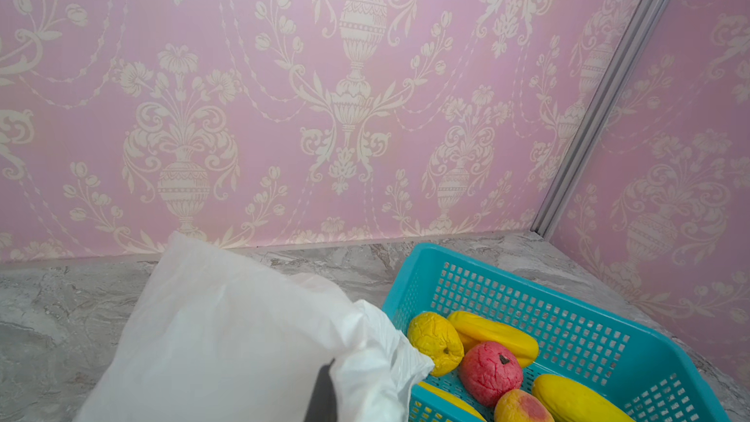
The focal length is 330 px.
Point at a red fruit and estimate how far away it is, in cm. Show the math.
Location: (489, 370)
Endpoints: (466, 389), (513, 355)
Apparent size = sqrt((513 - 466)**2 + (389 - 355)**2) = 58 px
Real size ~ 7.6 cm
Depth = focal length * real size / apparent size = 330 * 7.6 / 58 = 43.2 cm
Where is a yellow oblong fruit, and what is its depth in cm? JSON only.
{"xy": [480, 329], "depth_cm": 48.9}
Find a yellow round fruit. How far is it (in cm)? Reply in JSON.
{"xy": [431, 333], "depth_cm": 44.8}
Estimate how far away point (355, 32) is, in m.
0.55
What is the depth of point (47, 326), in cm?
42.9
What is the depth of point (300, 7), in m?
0.51
